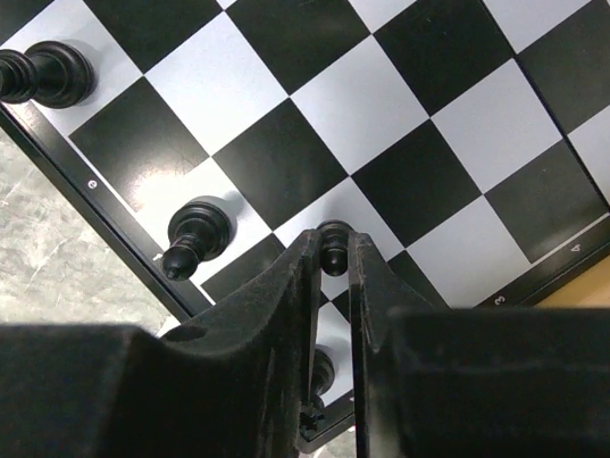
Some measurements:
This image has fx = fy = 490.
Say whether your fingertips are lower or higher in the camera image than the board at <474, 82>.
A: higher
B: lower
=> B
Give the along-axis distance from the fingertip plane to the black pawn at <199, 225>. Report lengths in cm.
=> 0.6 cm.
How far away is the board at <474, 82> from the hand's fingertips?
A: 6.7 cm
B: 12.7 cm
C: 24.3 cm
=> A
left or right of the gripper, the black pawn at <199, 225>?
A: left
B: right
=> A
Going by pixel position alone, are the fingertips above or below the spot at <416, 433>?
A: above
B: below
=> A
